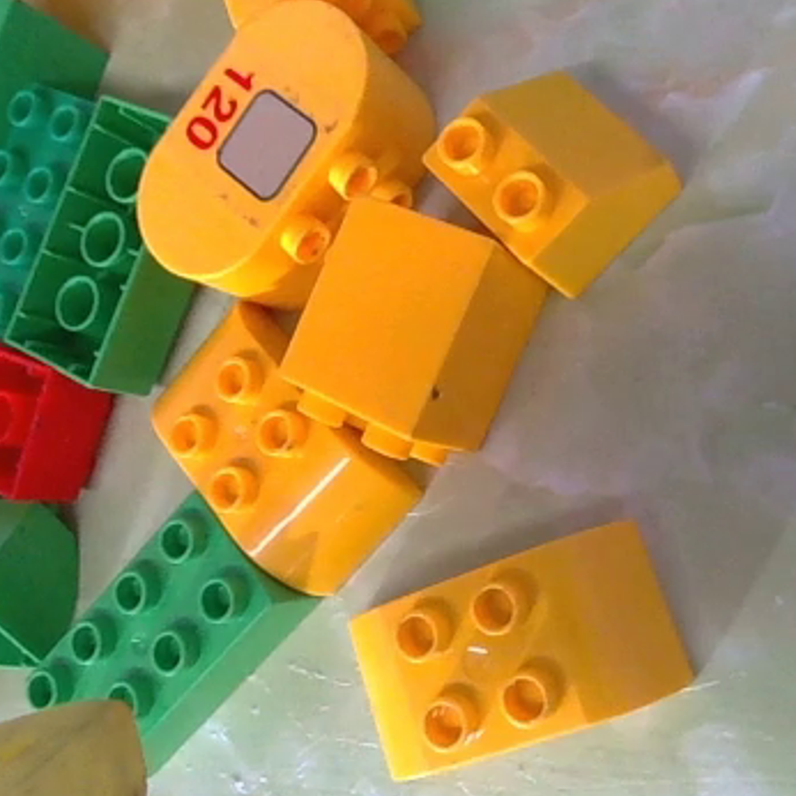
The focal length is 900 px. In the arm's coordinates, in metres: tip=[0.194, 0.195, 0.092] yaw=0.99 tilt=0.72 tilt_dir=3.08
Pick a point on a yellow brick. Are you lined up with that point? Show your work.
Yellow brick: pixel (544, 643)
Going straight down, the gripper lands at: (668, 655)
Error right in the image ≈ -0.019 m
Error up in the image ≈ 0.003 m
Image right, in the arm's axes = (cos(yaw), sin(yaw)) = (cos(0.99), sin(0.99)) = (0.549, 0.836)
Image up, in the arm's axes = (-sin(yaw), cos(yaw)) = (-0.836, 0.549)
Move = error right * image right + error up * image up = -0.019 * (0.549, 0.836) + 0.003 * (-0.836, 0.549) = (-0.013, -0.014) m
Target = tip + move = (0.194, 0.195) + (-0.013, -0.014) = (0.181, 0.181) m
Length of the move = sqrt((-0.013)^2 + (-0.014)^2) = 0.019 m
Lined up (within 0.02 m)? 0.019 < 0.02, so yes
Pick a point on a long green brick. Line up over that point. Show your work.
Long green brick: pixel (192, 615)
Going straight down, the gripper lands at: (668, 655)
Error right in the image ≈ -0.096 m
Error up in the image ≈ 0.008 m
Image right, in the arm's axes = (cos(yaw), sin(yaw)) = (cos(0.99), sin(0.99)) = (0.549, 0.836)
Image up, in the arm's axes = (-sin(yaw), cos(yaw)) = (-0.836, 0.549)
Move = error right * image right + error up * image up = -0.096 * (0.549, 0.836) + 0.008 * (-0.836, 0.549) = (-0.059, -0.076) m
Target = tip + move = (0.194, 0.195) + (-0.059, -0.076) = (0.135, 0.119) m
Length of the move = sqrt((-0.059)^2 + (-0.076)^2) = 0.096 m
Lined up already (within 0.02 m)? 0.096 >= 0.02, so no
